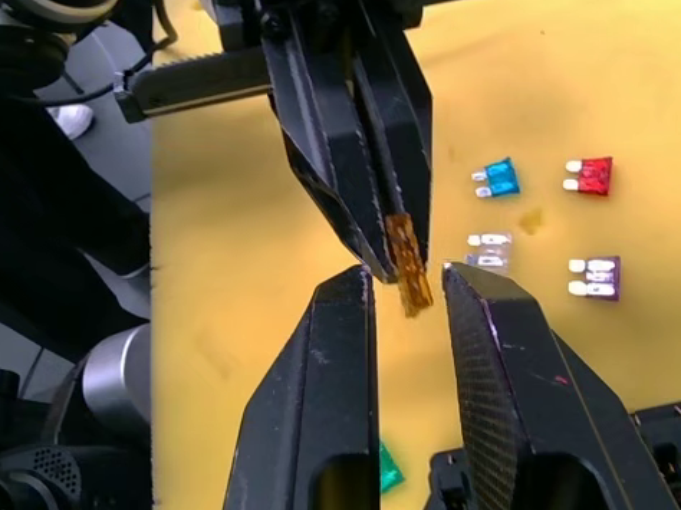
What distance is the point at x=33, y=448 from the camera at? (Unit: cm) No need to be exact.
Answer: Roughly 36 centimeters from the viewpoint.
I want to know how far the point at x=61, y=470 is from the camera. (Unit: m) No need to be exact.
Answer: About 0.35 meters from the camera.
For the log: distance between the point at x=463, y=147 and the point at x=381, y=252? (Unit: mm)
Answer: Just about 177 millimeters.
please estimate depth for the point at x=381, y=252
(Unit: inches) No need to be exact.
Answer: I'd estimate 4 inches.
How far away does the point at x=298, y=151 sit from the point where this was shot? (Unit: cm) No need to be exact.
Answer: Roughly 12 centimeters.
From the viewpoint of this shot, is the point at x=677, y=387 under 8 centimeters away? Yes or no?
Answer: no
